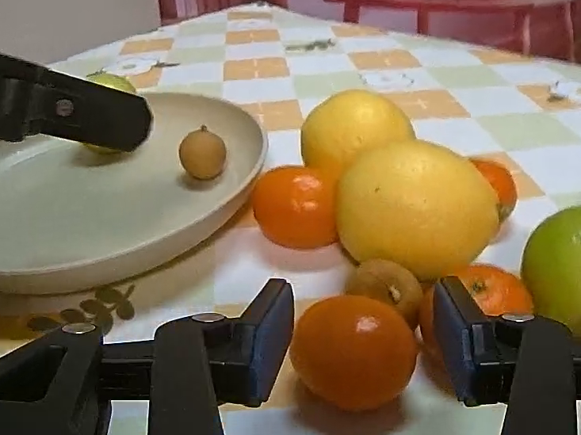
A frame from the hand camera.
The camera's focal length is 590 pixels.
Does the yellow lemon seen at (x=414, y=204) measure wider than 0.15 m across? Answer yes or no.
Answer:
No.
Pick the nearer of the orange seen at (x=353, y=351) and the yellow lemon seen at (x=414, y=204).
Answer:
The orange.
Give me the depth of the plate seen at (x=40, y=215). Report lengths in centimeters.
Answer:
27.8 cm.
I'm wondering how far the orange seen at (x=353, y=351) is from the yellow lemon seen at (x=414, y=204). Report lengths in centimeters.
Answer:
6.4 cm.
